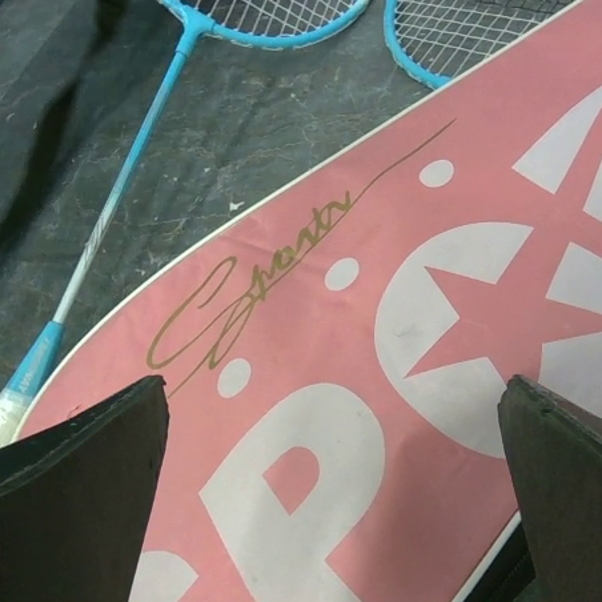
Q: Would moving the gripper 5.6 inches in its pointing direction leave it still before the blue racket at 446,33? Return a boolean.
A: True
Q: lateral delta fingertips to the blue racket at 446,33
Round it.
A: Roughly 7 centimeters right.
